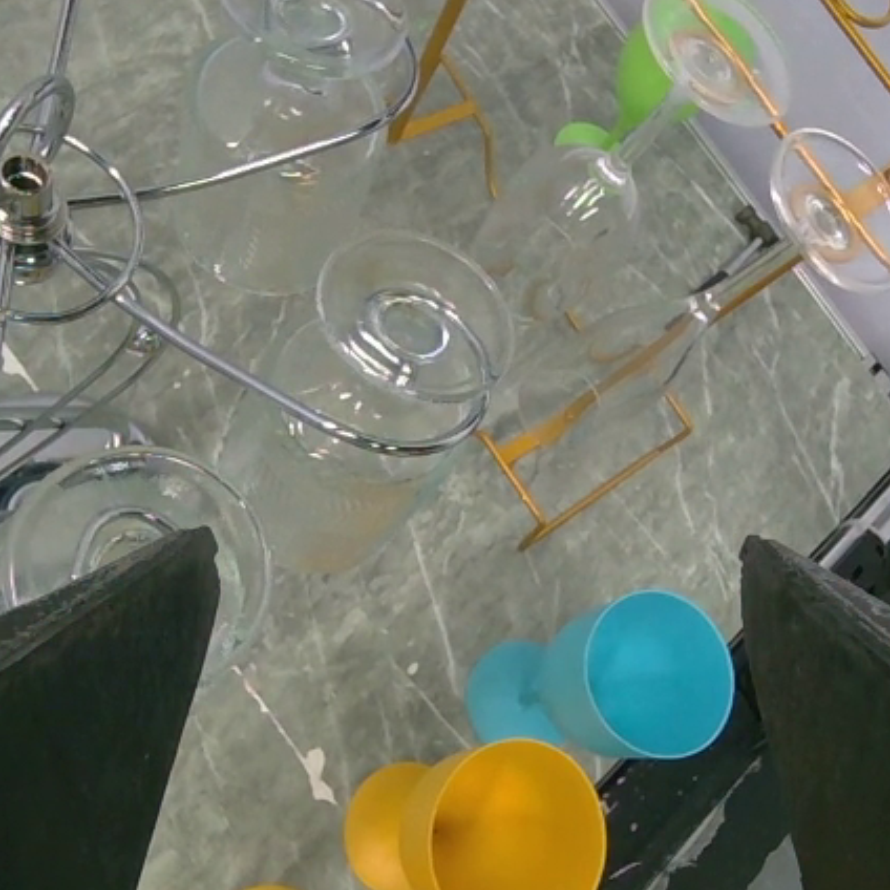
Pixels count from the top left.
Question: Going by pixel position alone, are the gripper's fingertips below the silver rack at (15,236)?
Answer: yes

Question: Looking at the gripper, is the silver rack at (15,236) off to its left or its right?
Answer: left

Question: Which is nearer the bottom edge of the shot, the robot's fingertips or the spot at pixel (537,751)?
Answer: the spot at pixel (537,751)

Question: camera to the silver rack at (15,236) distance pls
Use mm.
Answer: 223

